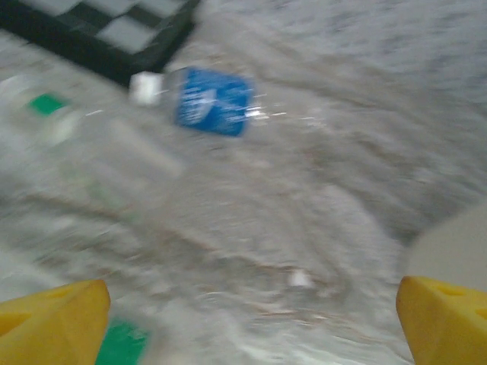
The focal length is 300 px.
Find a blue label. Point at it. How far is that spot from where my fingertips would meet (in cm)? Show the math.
Where the fingertips would meet: pixel (251, 295), depth ≈ 9.3 cm
Blue label: pixel (215, 102), depth ≈ 29.0 cm
Ahead = object depth − fingertip depth = 29.0 − 9.3 = 19.7 cm
Right of the fingertips ≈ -3.2 cm
Down from the fingertips ≈ -11.3 cm
Straight-line distance = √(ahead² + right² + down²) = √(19.7² + (-3.2)² + (-11.3)²) = 22.9 cm
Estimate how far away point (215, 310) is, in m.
0.25
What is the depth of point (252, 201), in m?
0.31
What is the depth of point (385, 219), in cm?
37.0
